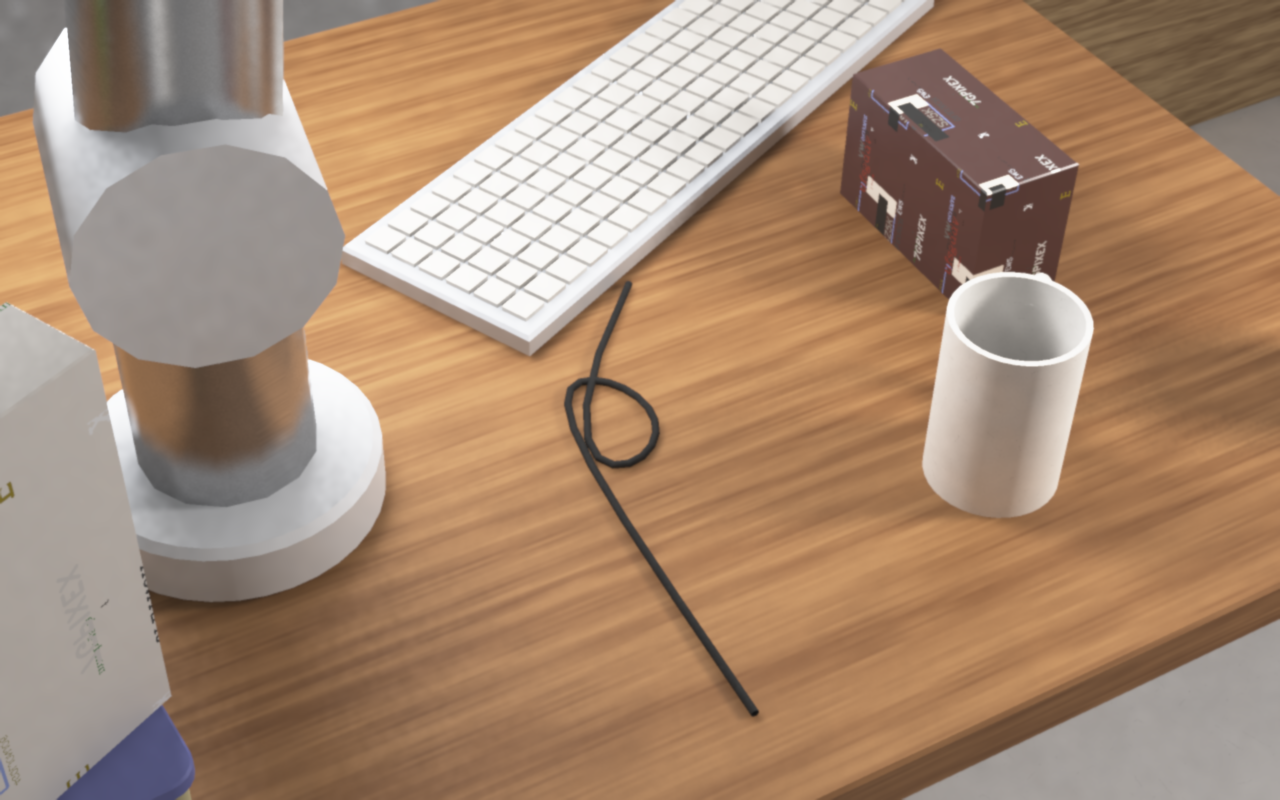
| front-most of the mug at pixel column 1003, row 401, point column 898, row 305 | The mug at pixel column 1003, row 401. |
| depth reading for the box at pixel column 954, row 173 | 40.6 in. |
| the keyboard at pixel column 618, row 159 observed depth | 44.8 in. |
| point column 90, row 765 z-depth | 28.0 in. |
